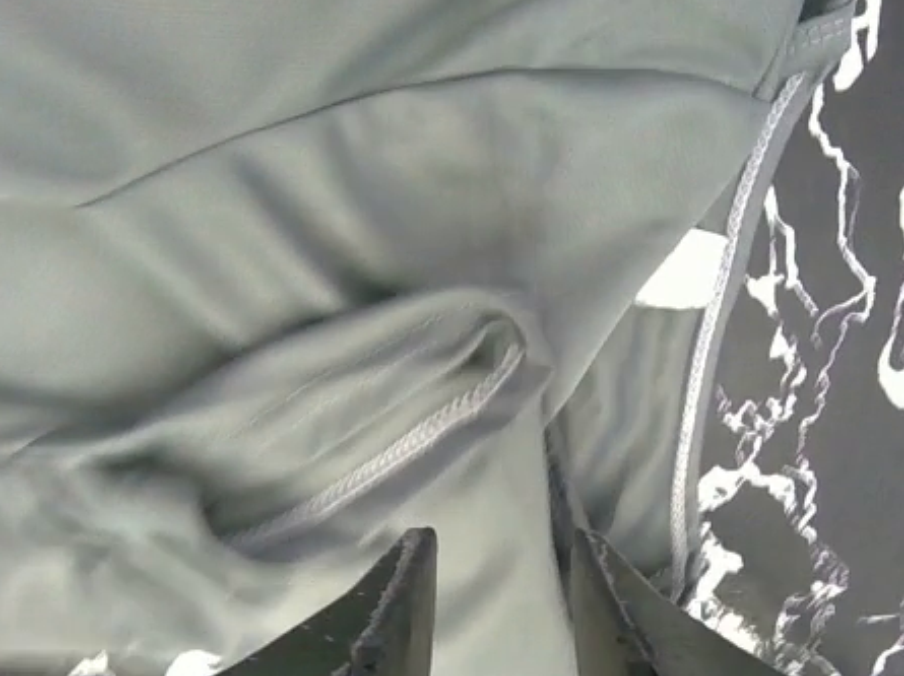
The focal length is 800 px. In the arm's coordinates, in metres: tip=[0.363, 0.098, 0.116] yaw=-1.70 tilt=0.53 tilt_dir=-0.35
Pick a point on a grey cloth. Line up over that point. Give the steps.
Grey cloth: at (246, 250)
Where the gripper would land: (471, 434)
Error right in the picture ≈ -0.055 m
Error up in the picture ≈ 0.046 m
Picture right, in the arm's axes = (cos(yaw), sin(yaw)) = (cos(-1.70), sin(-1.70)) = (-0.129, -0.992)
Picture up, in the arm's axes = (-sin(yaw), cos(yaw)) = (0.992, -0.129)
Move = error right × picture right + error up × picture up = -0.055 × (-0.129, -0.992) + 0.046 × (0.992, -0.129) = (0.053, 0.049) m
Goal = tip + move = (0.363, 0.098) + (0.053, 0.049) = (0.416, 0.147) m
Distance to move = √(0.053² + 0.049²) = 0.072 m
Lined up to begin with (within 0.02 m)? 0.072 ≥ 0.02, so no
